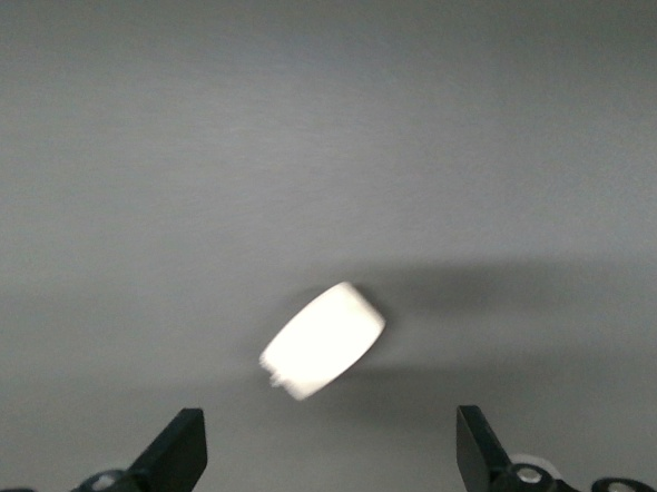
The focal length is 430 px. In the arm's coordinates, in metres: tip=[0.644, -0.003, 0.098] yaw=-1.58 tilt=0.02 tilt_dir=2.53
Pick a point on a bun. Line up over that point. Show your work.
Bun: pixel (322, 341)
Where the gripper would land: (342, 373)
Error right in the picture ≈ -0.010 m
Error up in the picture ≈ 0.019 m
Picture right, in the arm's axes = (cos(yaw), sin(yaw)) = (cos(-1.58), sin(-1.58)) = (-0.009, -1.000)
Picture up, in the arm's axes = (-sin(yaw), cos(yaw)) = (1.000, -0.009)
Move = error right × picture right + error up × picture up = -0.010 × (-0.009, -1.000) + 0.019 × (1.000, -0.009) = (0.019, 0.010) m
New position = tip + move = (0.644, -0.003) + (0.019, 0.010) = (0.663, 0.007) m
Distance to move = √(0.019² + 0.010²) = 0.021 m
Lined up before the move (within 0.02 m)? 0.021 ≥ 0.02, so no
